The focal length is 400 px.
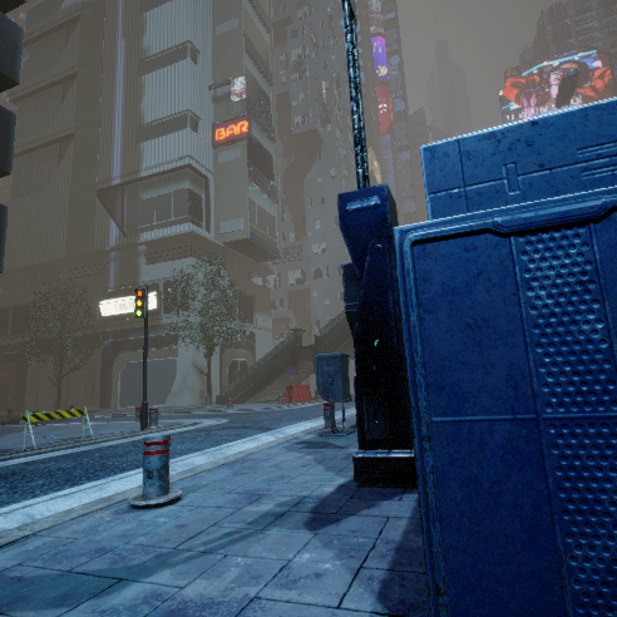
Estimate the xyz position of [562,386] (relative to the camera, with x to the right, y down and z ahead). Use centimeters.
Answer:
(91, 28, 141)

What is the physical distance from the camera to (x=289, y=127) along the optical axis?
51427mm

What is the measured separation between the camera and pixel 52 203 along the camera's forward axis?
114 feet

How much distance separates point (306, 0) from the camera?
5345cm

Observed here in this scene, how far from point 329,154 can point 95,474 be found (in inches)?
1905

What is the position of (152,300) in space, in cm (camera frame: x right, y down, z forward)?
(-1076, -58, 2810)

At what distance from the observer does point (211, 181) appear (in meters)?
32.1

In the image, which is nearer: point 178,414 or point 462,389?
point 462,389

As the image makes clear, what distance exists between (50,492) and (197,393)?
2350 cm

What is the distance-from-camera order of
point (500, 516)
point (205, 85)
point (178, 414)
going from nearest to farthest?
1. point (500, 516)
2. point (178, 414)
3. point (205, 85)

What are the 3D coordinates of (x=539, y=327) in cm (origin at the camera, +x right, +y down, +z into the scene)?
(86, 7, 147)

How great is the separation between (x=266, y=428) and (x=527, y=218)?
903 centimetres

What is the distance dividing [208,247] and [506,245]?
1240 inches

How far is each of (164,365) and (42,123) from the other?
90.5 feet

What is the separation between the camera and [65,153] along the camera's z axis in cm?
3503

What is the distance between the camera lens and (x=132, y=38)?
34.1 metres

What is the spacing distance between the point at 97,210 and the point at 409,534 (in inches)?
1414

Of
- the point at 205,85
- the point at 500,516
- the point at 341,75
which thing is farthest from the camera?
the point at 341,75

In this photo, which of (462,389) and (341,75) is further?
(341,75)

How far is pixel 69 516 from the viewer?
11.3ft

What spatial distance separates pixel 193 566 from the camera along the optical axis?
235 centimetres

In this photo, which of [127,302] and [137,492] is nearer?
[137,492]

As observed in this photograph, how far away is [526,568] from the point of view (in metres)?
1.37
